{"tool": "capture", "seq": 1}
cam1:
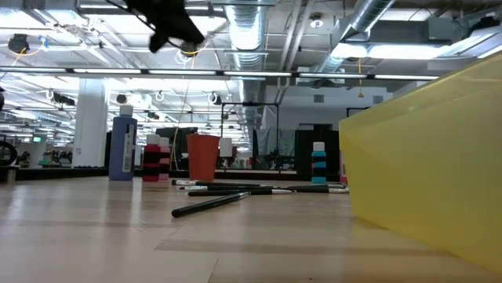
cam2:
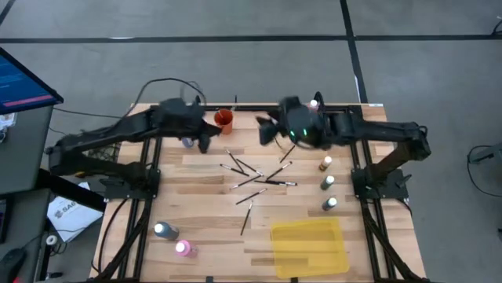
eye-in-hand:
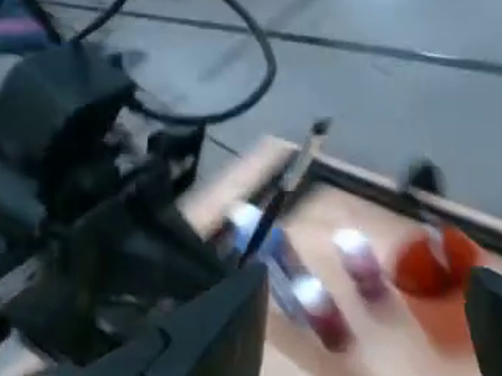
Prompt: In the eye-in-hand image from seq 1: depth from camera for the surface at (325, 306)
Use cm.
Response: 48 cm

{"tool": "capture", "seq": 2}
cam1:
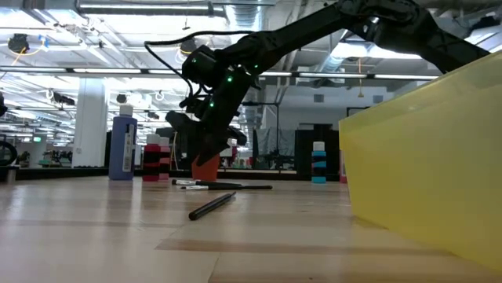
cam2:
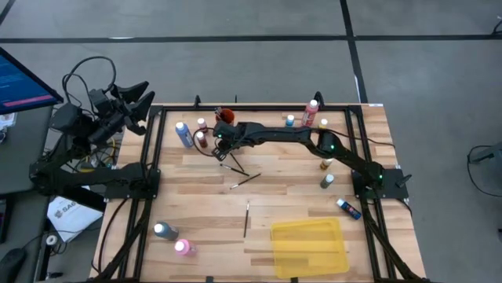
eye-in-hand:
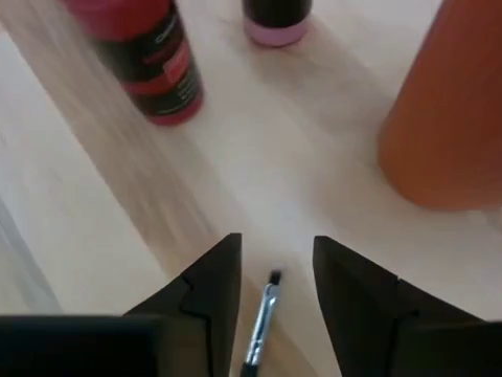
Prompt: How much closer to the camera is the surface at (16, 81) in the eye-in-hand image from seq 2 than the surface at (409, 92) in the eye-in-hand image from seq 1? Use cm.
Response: 210 cm

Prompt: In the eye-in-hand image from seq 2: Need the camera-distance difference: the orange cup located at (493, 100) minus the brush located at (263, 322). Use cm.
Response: -7 cm

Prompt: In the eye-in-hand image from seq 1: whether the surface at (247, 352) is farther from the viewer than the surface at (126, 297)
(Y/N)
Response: N

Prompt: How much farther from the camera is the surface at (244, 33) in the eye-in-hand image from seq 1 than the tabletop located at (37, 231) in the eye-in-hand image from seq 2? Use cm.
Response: 336 cm

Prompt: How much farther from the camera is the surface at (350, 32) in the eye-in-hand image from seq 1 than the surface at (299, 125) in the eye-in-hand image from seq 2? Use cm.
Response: 277 cm

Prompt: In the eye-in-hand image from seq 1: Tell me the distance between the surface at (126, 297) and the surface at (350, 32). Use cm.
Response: 290 cm

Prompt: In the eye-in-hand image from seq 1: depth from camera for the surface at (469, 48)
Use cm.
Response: 232 cm

